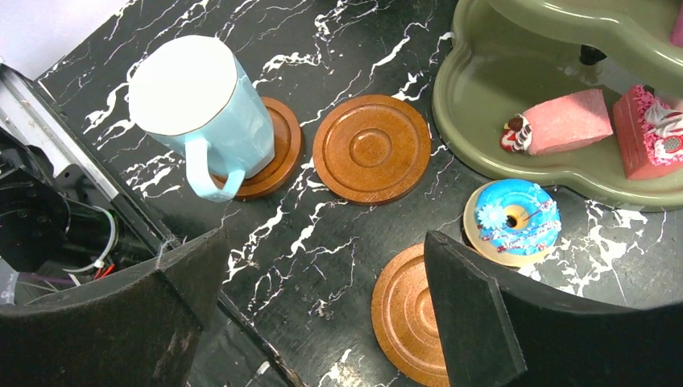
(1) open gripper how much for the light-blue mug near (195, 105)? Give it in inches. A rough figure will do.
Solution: Approx. 3 inches.
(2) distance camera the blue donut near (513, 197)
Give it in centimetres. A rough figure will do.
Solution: Approx. 27 centimetres.
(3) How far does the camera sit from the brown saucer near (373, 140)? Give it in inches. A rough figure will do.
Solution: Approx. 13 inches.
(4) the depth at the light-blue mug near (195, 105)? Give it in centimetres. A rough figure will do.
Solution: Approx. 23 centimetres.
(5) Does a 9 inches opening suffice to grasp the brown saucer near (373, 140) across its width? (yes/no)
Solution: Yes.
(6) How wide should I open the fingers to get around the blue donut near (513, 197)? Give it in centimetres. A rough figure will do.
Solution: Approx. 6 centimetres.
